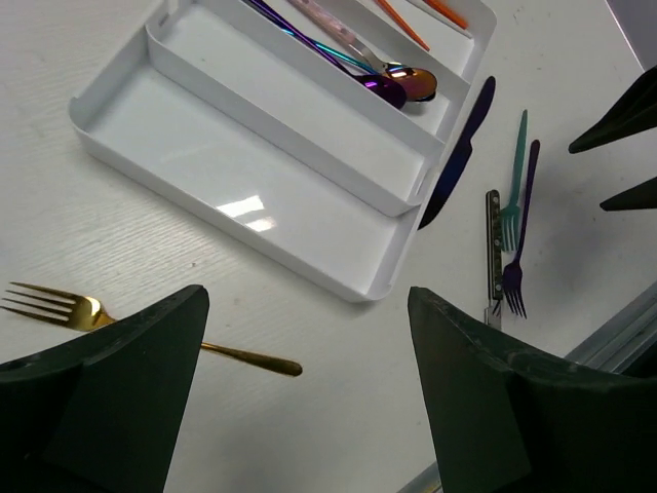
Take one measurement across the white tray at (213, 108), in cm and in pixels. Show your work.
True size ≈ 27.5 cm
Edges: (134, 34), (441, 161)
Apparent size = √((441 − 134)² + (161 − 34)²) = 332 px
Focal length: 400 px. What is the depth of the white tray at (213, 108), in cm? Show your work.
Distance from the camera = focal length × true size ÷ apparent size = 400 × 27.5 ÷ 332 = 33.1 cm
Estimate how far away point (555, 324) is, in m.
0.426
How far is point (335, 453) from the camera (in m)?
0.327
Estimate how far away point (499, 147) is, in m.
0.447
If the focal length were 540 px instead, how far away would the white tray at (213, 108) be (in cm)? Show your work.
Distance from the camera = focal length × true size ÷ apparent size = 540 × 27.5 ÷ 332 = 44.7 cm
